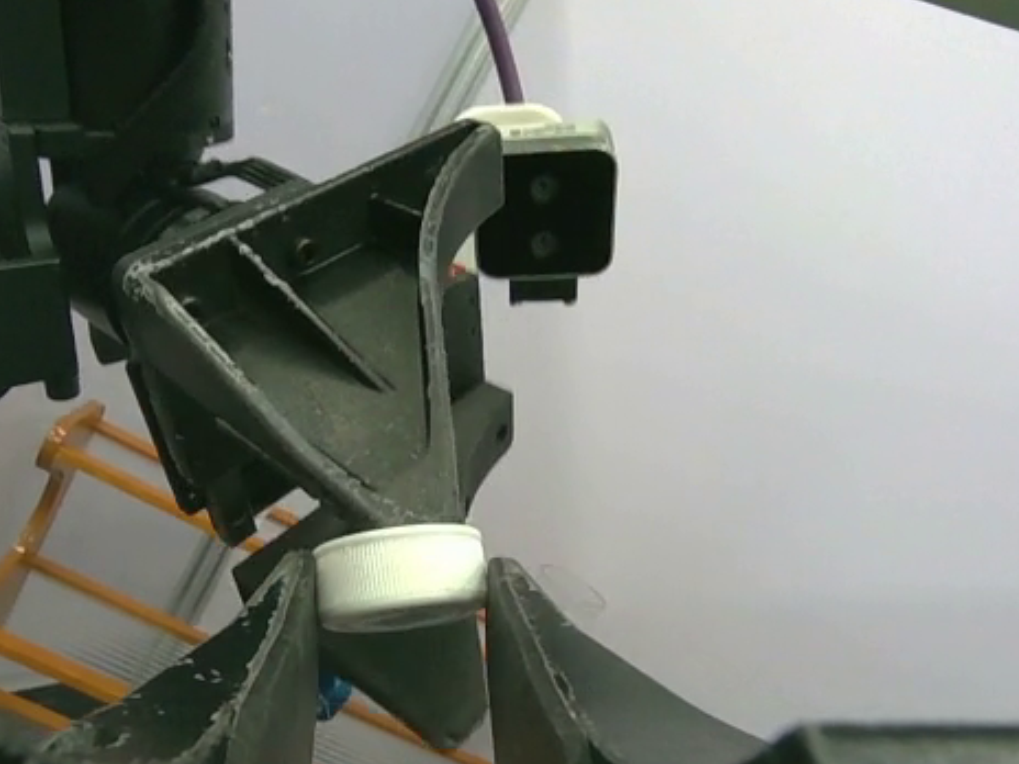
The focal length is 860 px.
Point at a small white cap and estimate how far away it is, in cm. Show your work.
Pixel: (392, 580)
Opposite edges: (398, 529), (406, 629)
Size in pixels = sqrt((406 - 398)**2 + (629 - 529)**2) = 100 px
Physical size ~ 1.7 cm
Depth = focal length * physical size / size in pixels = 860 * 1.7 / 100 = 14.6 cm
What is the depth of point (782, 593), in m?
0.741
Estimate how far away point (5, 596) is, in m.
0.670
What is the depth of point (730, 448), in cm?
76.7
